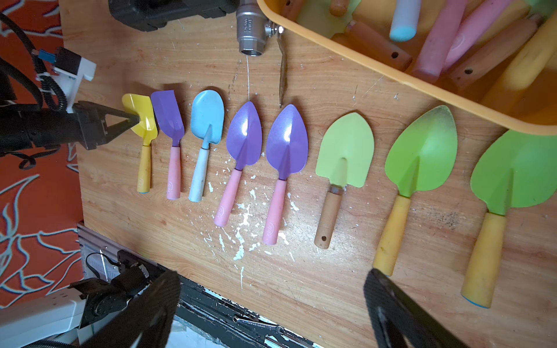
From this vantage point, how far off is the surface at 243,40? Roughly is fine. About 0.28 m
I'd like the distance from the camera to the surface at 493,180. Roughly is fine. About 0.23 m
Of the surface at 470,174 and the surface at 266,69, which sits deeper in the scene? The surface at 266,69
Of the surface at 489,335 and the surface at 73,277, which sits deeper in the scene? The surface at 73,277
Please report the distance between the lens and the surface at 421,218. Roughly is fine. About 0.27 m
